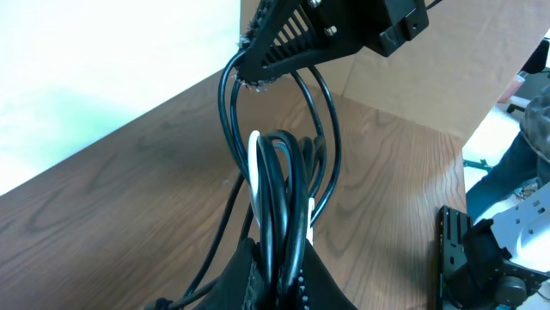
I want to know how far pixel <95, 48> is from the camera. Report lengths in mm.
541 mm
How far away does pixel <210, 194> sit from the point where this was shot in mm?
557 mm
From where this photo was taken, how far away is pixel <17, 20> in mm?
418 mm
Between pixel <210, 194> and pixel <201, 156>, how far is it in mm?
114 mm
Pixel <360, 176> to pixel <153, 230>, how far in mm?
455 mm
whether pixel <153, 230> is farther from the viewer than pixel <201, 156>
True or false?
false
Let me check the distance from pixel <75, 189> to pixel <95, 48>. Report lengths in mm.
274 mm
